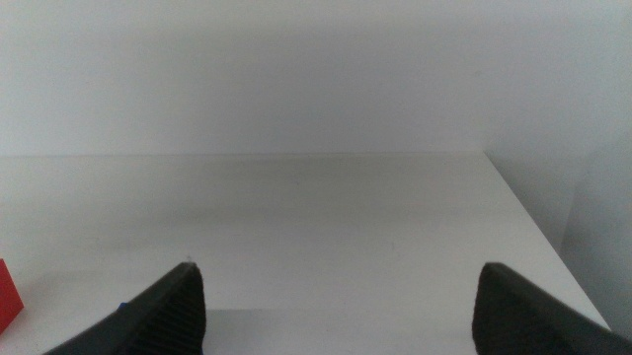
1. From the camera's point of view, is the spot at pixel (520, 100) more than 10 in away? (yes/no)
Yes
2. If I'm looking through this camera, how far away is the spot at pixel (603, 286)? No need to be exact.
Roughly 24 in
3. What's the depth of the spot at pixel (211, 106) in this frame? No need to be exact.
Roughly 26 in
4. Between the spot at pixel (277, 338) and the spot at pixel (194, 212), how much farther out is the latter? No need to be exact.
Roughly 7 in
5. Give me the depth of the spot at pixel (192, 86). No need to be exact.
Roughly 25 in
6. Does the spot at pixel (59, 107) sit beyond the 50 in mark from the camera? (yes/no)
No
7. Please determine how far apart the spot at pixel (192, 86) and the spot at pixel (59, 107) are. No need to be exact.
Roughly 8 in
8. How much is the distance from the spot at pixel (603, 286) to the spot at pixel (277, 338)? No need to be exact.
Roughly 20 in
